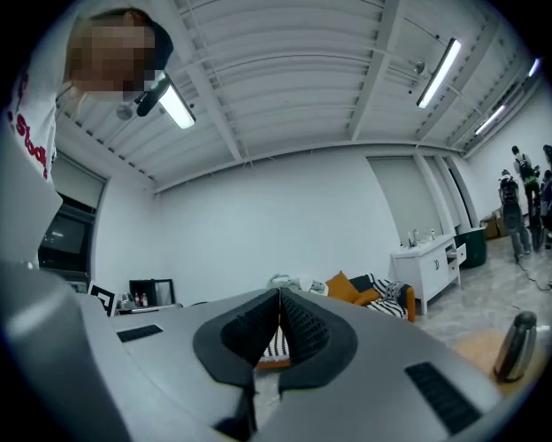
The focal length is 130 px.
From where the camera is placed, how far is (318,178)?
1.99 metres

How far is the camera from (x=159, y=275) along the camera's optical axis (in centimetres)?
179.8

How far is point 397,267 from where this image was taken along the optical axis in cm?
142.2

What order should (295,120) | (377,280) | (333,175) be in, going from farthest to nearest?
1. (333,175)
2. (295,120)
3. (377,280)

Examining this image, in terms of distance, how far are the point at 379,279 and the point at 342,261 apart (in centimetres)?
54.2

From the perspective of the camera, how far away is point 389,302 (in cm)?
100.3

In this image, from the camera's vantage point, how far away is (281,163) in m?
2.14

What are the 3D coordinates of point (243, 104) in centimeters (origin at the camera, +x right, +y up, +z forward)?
(-41.3, 145.9, 136.7)

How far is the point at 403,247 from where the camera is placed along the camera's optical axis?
1.45 meters

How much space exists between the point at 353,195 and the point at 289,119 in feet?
4.85

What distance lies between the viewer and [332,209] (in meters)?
1.83

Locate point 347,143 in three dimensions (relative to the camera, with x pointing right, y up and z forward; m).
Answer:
(1.231, 1.348, 1.988)

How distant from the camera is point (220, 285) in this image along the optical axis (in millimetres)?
1682

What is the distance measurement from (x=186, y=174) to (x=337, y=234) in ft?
8.75

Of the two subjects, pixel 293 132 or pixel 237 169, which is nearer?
pixel 293 132

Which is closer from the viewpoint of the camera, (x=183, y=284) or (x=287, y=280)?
(x=287, y=280)

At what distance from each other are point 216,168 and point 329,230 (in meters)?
2.04

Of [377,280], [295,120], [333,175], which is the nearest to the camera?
[377,280]

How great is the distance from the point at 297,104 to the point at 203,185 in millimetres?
1972

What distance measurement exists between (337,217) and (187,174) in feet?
8.45

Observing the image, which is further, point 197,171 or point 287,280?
point 197,171

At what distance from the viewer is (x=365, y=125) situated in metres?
1.81

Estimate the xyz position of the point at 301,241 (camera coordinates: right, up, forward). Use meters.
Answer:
(0.334, -0.271, 1.749)
